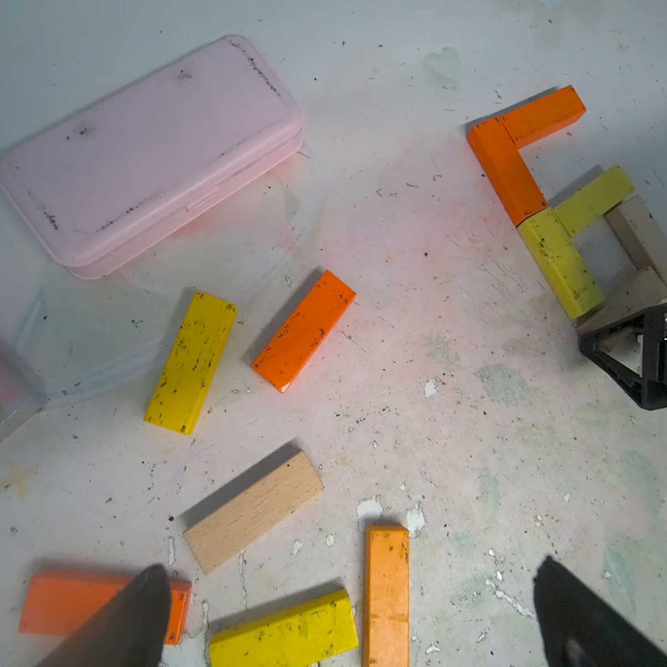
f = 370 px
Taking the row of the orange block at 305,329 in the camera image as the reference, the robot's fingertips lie below it.
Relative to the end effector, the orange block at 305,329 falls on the left.
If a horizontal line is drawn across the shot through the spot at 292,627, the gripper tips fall above it.
